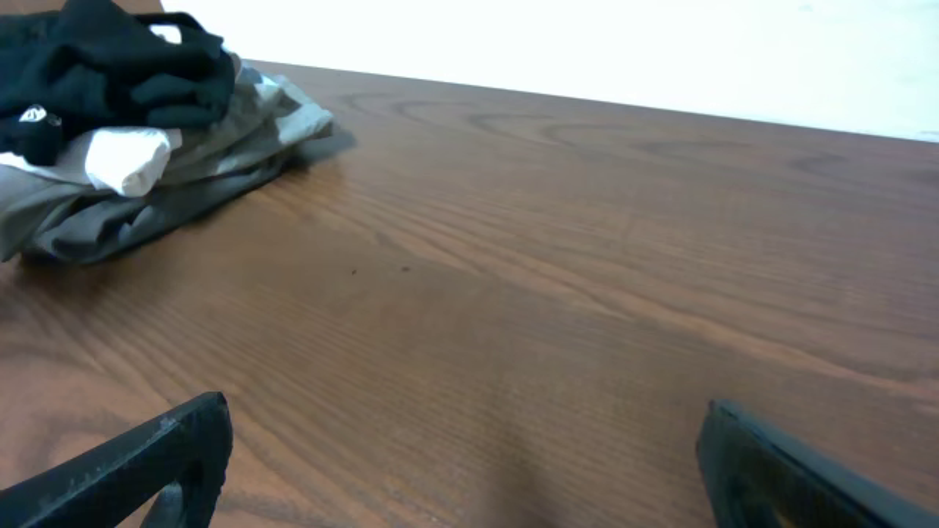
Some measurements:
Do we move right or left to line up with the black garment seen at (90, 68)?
Left
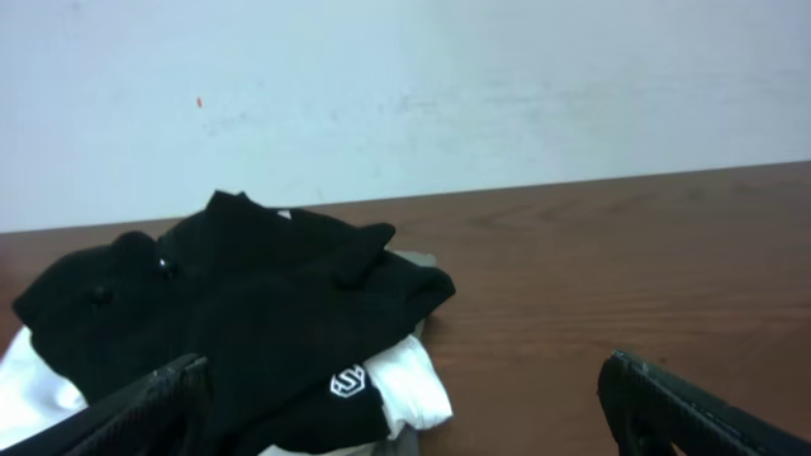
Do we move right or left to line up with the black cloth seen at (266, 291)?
Left
